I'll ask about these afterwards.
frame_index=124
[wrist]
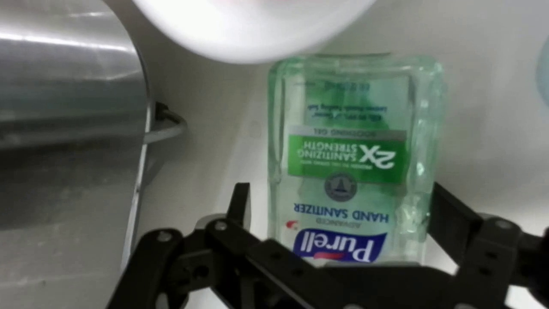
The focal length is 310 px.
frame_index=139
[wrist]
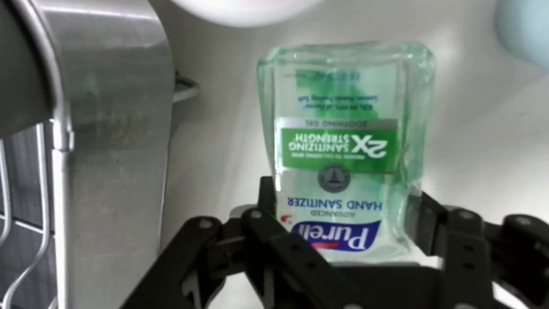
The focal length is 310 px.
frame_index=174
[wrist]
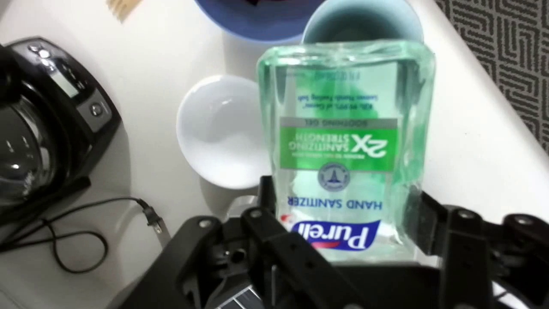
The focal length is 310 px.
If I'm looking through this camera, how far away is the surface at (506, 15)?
Around 110.7 cm.
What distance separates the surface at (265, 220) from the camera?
Around 11.7 cm.
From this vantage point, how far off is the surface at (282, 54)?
Around 13.4 cm.
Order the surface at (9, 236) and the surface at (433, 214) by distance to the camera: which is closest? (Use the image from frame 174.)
The surface at (433, 214).
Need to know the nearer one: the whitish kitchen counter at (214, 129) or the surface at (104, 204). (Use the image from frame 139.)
The surface at (104, 204).
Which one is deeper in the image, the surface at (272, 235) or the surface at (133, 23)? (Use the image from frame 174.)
The surface at (133, 23).
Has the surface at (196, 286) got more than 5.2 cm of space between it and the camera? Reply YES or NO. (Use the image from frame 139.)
YES.
